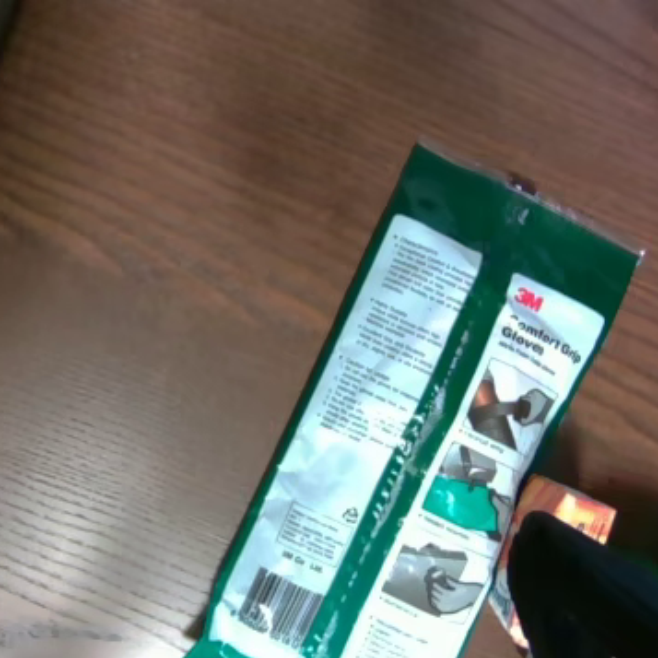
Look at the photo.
If this photo were flipped top to bottom, which half would the green glove pack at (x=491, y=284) appear in, right or left?
a) left
b) right
Answer:
b) right
Of the two sideways gaps around the green glove pack, is the gap to the left border the larger one?
a) no
b) yes
Answer:
b) yes
